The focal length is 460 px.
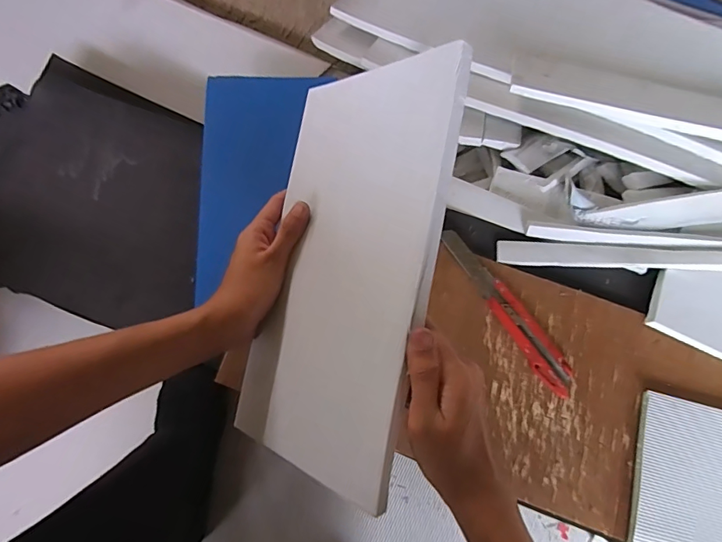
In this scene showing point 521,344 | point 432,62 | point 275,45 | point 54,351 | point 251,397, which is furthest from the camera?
point 275,45

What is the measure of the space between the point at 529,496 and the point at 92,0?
848 millimetres

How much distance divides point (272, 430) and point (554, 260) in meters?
0.35

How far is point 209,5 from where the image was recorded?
0.69 meters

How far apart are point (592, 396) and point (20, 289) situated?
2.055ft

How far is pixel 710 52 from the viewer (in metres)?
0.58

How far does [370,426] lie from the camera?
0.27 m

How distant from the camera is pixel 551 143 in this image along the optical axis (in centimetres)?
55.1

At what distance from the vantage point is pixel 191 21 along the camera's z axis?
621 millimetres

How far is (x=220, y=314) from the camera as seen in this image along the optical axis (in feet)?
1.07

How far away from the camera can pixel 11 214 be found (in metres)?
0.51

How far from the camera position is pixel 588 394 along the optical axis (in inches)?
18.95

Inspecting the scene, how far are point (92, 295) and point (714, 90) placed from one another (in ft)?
2.47

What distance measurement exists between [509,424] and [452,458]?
238 mm

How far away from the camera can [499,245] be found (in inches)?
20.47

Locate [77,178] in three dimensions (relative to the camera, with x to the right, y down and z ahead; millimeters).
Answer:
(-325, -106, 525)

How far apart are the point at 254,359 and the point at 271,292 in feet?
0.19

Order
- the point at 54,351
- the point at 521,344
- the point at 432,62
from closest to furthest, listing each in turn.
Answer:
the point at 54,351 < the point at 432,62 < the point at 521,344

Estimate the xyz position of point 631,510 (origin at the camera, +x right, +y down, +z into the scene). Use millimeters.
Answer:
(263, 233, 446)

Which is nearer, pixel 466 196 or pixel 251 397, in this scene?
pixel 251 397

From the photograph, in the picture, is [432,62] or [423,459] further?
[432,62]

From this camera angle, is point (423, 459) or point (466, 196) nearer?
point (423, 459)

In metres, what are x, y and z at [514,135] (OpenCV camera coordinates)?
(0.190, -0.167, 0.566)
